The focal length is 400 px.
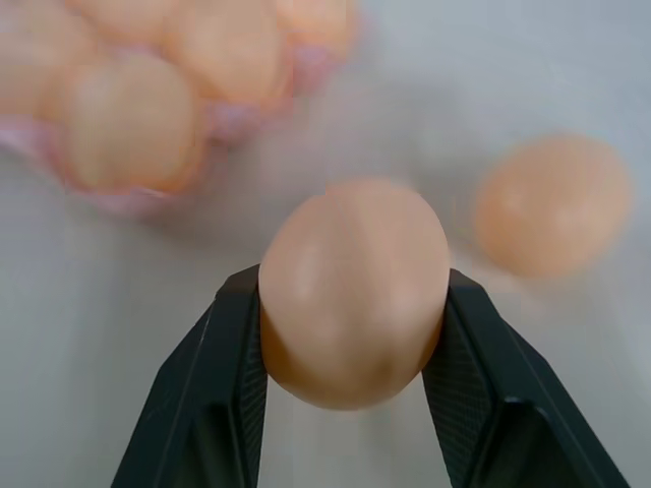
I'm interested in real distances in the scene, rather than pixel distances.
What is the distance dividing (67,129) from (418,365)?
11.7cm

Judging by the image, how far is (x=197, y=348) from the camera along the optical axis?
0.063 meters

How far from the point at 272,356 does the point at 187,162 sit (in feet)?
0.245

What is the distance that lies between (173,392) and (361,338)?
3.1 centimetres

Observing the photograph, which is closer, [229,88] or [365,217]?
[365,217]

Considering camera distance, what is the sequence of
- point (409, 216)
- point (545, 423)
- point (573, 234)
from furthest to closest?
point (573, 234) → point (409, 216) → point (545, 423)

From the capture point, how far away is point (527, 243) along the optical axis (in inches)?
4.67

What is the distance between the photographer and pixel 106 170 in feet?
0.380

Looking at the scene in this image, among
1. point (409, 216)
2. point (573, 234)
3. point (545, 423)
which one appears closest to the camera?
point (545, 423)

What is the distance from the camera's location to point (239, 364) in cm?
6.0

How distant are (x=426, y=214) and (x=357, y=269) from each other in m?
0.021

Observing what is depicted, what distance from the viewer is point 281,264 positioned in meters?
0.074

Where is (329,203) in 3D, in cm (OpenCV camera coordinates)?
(0.2, -0.8, 7.8)

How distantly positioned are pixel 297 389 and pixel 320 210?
34 millimetres

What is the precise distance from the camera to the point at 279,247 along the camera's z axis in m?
0.076

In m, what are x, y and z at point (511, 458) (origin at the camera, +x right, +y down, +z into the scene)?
(0.029, 0.032, 0.060)

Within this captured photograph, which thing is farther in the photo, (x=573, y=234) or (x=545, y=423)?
(x=573, y=234)

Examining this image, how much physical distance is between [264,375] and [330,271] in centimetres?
2.5

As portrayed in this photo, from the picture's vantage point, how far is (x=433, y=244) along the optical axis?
0.250 feet

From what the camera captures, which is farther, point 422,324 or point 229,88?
point 229,88

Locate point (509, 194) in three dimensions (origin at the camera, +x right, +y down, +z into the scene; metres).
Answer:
(0.056, -0.015, 0.119)

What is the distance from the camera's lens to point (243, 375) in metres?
0.060

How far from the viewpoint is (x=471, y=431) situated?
63 millimetres
